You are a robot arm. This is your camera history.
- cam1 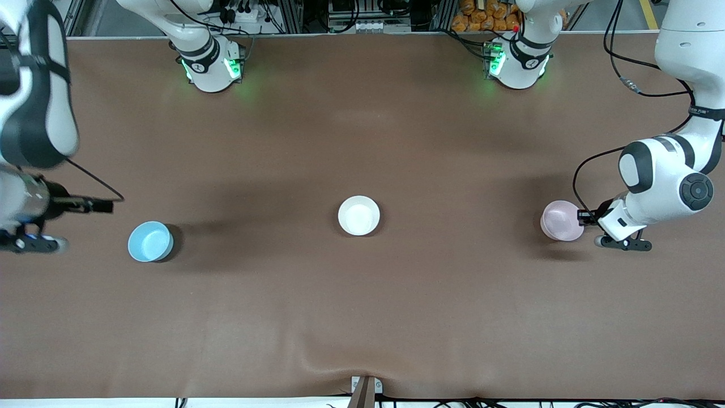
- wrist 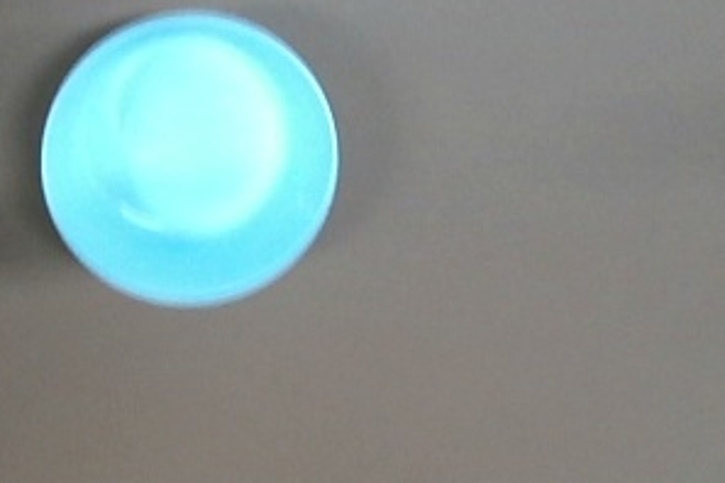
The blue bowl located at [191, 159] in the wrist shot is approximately 12.7 cm in width.
